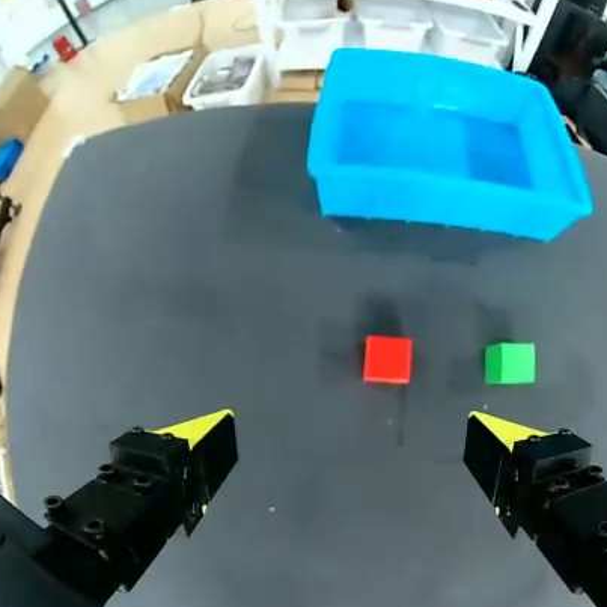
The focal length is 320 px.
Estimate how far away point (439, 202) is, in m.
0.229
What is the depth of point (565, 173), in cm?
21.8
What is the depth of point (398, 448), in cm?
22.1
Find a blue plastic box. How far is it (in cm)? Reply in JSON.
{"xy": [422, 137], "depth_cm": 28.9}
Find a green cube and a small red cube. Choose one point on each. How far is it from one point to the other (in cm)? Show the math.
Green cube: pixel (509, 360), depth ≈ 20.9 cm
Small red cube: pixel (386, 353), depth ≈ 21.1 cm
Difference in the image plane ≈ 9.3 cm
Depth difference = 21.1 - 20.9 = 0.2 cm
Total distance = √(difference in the image plane² + depth difference²) = √(9.3² + 0.2²) = 9.3 cm
